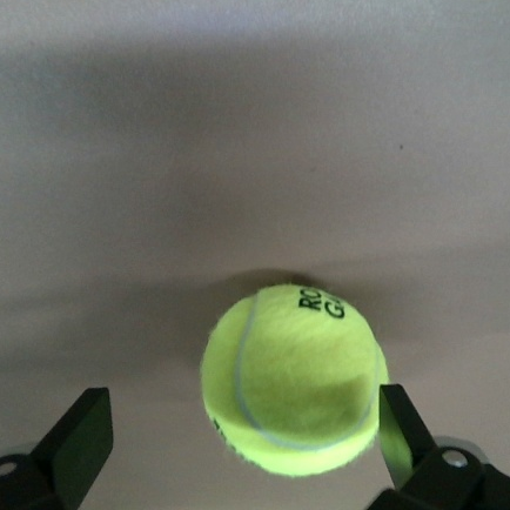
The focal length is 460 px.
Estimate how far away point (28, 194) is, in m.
0.176
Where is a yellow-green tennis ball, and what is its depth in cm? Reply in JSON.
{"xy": [294, 369], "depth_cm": 14.7}
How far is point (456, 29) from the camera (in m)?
0.150
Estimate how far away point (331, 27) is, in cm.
15.0
